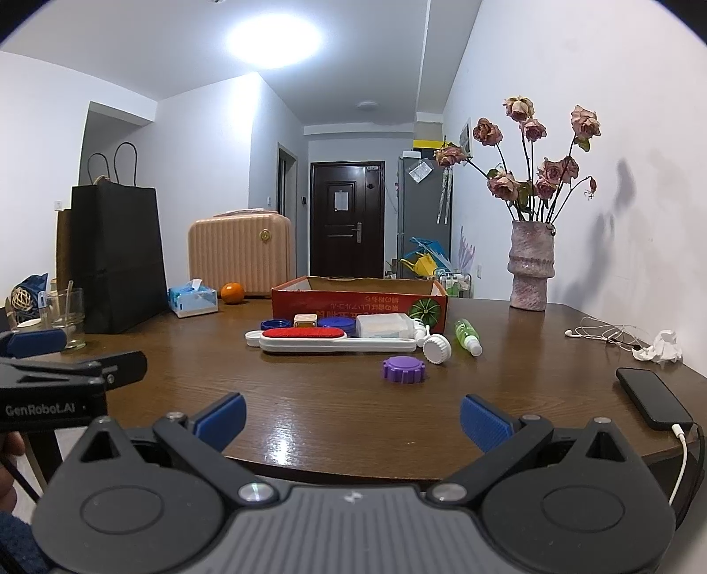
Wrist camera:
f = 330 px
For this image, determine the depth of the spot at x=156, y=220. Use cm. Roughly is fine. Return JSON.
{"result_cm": 72}
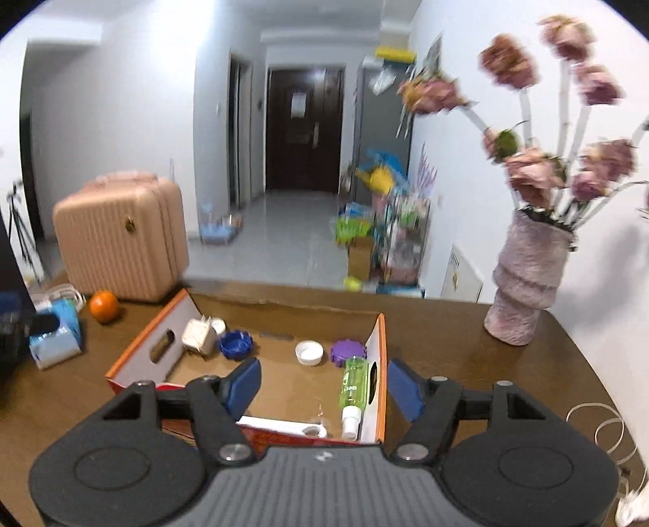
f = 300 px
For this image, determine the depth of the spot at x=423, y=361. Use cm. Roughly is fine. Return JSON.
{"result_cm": 46}
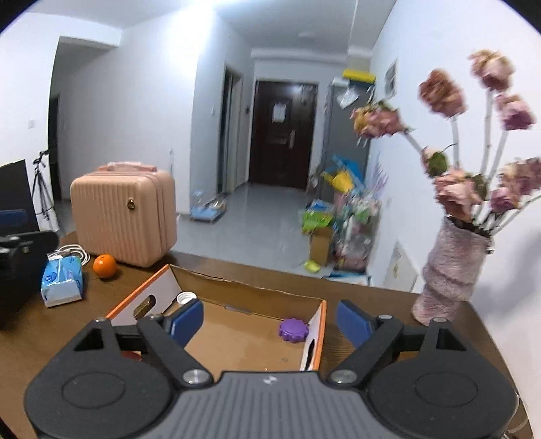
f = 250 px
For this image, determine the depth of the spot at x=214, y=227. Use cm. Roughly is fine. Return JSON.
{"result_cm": 291}
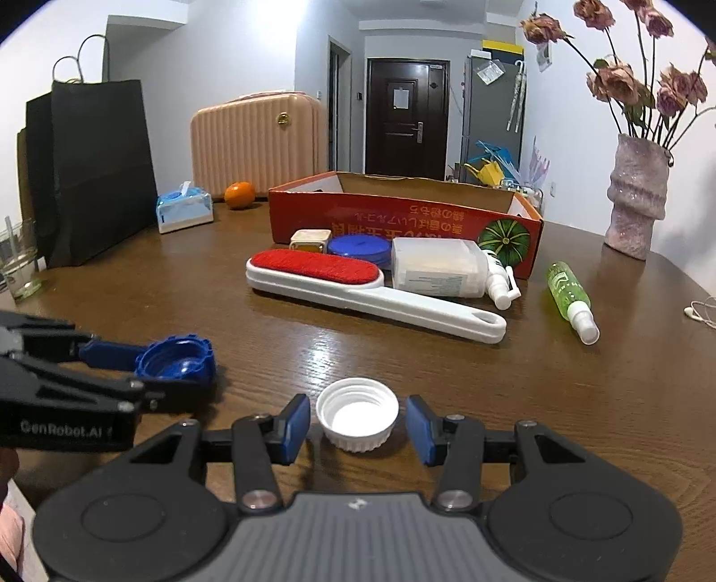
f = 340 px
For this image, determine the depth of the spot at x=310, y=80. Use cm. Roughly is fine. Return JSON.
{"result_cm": 258}
